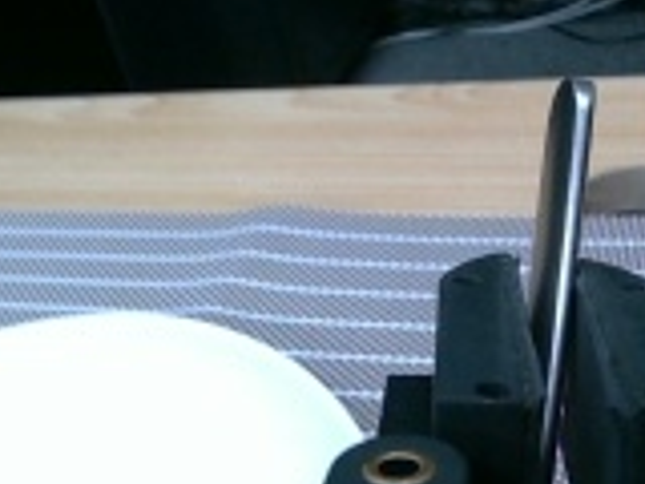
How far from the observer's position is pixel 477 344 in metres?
0.085

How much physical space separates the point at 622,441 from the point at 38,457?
0.625 ft

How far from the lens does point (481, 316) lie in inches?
3.59

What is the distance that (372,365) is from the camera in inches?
9.14

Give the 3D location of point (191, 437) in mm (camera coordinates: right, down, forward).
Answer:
(-31, 48, 219)

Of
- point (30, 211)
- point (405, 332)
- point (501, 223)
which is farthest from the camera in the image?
point (30, 211)

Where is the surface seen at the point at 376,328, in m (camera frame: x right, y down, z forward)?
(0.016, 0.024, 0.243)

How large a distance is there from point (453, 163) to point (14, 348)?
14.8 cm

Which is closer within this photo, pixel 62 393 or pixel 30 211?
pixel 62 393

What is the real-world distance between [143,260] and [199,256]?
0.067ft

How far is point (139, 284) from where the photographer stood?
291 millimetres

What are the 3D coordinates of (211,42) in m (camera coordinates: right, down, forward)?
(-0.173, -0.325, 1.494)

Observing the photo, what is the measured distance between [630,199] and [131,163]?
197 mm

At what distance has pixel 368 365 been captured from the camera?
0.763 ft

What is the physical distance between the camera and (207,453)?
8.44 inches

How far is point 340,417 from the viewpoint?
194 mm

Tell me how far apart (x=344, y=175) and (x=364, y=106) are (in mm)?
49

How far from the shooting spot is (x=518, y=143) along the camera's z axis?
0.301 metres

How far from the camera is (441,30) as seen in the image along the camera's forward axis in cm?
189.2

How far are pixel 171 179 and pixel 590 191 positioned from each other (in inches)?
6.21

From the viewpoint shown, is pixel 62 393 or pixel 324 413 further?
pixel 62 393

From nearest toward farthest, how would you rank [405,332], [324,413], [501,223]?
1. [324,413]
2. [405,332]
3. [501,223]
